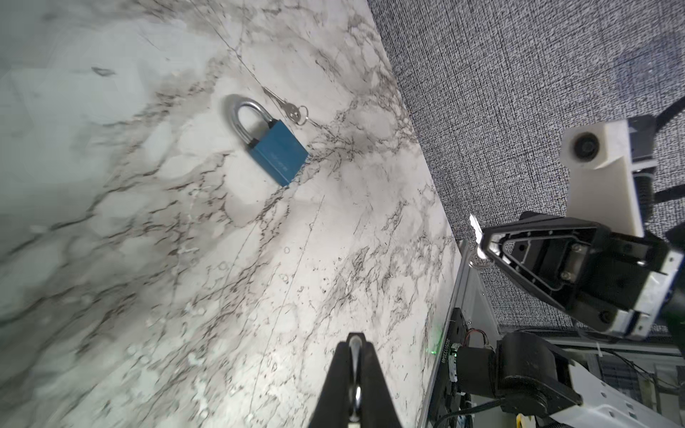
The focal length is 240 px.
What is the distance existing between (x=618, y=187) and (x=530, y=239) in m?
0.07

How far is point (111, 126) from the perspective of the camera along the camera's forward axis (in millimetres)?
138

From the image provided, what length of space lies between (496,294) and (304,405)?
0.62 m

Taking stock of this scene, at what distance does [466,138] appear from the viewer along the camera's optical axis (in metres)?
0.52

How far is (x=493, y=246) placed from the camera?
0.18 metres

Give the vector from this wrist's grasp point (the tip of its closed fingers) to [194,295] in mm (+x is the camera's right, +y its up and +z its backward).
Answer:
(-100, 6, -58)

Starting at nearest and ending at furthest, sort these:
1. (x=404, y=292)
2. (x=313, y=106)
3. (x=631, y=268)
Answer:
(x=631, y=268)
(x=313, y=106)
(x=404, y=292)

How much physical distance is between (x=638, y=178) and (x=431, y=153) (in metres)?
0.41

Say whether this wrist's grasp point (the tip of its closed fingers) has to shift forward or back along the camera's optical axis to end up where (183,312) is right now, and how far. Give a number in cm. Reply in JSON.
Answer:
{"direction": "forward", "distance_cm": 5.2}

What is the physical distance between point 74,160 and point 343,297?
21.2 centimetres

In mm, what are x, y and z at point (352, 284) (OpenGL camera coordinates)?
(0, -67, -264)

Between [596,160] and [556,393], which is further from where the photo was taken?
[556,393]

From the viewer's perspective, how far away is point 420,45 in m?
0.49

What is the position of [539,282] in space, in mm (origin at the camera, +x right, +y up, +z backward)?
(143, -45, -183)

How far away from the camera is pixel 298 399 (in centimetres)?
19.0

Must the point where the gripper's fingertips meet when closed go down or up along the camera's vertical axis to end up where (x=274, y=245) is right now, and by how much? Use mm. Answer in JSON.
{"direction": "up", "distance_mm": 30}

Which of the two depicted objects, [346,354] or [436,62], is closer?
[346,354]

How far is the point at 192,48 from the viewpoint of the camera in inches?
7.17

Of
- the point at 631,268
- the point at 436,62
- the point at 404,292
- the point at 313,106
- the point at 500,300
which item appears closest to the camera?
the point at 631,268

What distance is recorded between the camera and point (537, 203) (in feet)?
1.68

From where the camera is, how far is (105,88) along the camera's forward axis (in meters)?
0.14

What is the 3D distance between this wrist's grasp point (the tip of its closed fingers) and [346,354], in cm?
1.5

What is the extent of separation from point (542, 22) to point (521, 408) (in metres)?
0.55

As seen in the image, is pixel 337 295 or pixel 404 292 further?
pixel 404 292

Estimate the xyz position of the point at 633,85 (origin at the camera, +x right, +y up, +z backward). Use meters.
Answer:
(0.444, 0.199, -0.379)

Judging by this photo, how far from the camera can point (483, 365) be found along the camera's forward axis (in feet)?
1.17

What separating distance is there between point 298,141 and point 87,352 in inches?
7.94
